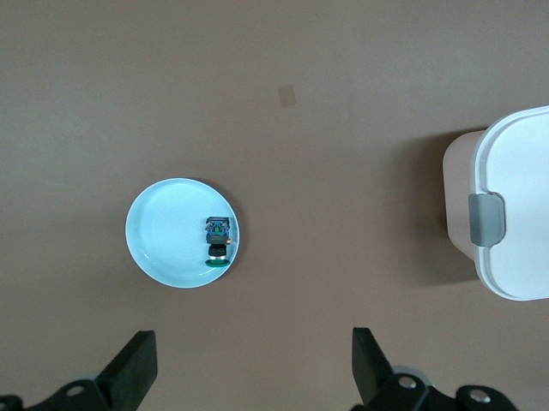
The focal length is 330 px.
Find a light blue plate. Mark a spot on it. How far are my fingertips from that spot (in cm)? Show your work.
Where the fingertips would meet: at (256, 334), depth ≈ 16.4 cm
Light blue plate: at (168, 214), depth ≈ 54.6 cm
Ahead = object depth − fingertip depth = 54.6 − 16.4 = 38.2 cm
Right of the fingertips ≈ -16.8 cm
Down from the fingertips ≈ -5.3 cm
Distance = √(ahead² + right² + down²) = √(38.2² + (-16.8)² + (-5.3)²) = 42.1 cm
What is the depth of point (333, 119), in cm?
51.7
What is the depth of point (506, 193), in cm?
38.2
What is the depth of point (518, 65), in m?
0.50
